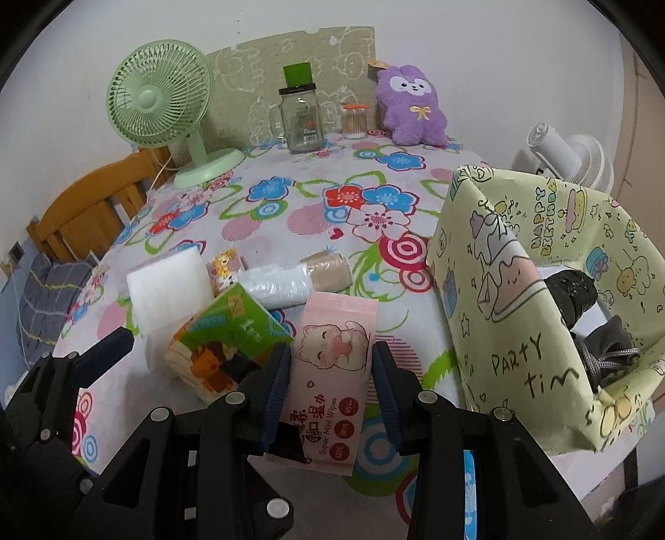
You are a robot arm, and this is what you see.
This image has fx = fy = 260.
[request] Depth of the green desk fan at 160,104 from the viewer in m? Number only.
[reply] 0.270
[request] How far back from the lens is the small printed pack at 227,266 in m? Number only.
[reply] 0.209
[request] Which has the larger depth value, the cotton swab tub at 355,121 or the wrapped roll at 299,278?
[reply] cotton swab tub
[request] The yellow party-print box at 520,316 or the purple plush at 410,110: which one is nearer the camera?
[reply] yellow party-print box
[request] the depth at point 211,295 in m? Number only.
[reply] 0.175
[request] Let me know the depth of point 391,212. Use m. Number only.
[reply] 0.275
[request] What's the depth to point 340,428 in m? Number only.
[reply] 0.100
